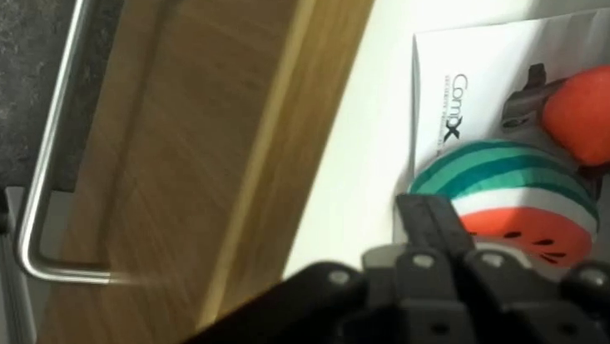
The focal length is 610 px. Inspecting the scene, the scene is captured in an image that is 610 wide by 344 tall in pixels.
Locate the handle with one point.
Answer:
(55, 122)

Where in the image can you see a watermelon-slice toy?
(513, 189)

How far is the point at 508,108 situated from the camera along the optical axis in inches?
13.20

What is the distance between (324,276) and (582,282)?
0.163 feet

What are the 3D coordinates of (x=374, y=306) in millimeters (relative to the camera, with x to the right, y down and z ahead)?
(14, 27, 122)

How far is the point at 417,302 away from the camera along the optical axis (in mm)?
106

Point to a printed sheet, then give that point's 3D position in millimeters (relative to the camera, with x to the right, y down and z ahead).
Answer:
(478,47), at (90, -65, 313)

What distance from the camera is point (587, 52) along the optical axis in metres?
0.346

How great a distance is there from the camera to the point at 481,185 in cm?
30.6

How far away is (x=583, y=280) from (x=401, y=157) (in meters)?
0.206

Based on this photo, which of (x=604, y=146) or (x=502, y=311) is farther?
(x=604, y=146)

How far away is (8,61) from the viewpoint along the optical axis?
883 mm

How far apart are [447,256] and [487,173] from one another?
0.603 ft

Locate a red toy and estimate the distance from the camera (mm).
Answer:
[600, 111], 317 mm

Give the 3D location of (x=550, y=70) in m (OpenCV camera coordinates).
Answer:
(0.137, -0.057, 0.338)

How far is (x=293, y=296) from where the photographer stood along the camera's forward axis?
0.114 meters

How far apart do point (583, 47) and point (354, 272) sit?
281 mm

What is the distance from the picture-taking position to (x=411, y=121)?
0.318 metres

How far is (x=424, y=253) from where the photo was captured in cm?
13.0

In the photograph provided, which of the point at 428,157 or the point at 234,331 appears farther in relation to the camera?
the point at 428,157
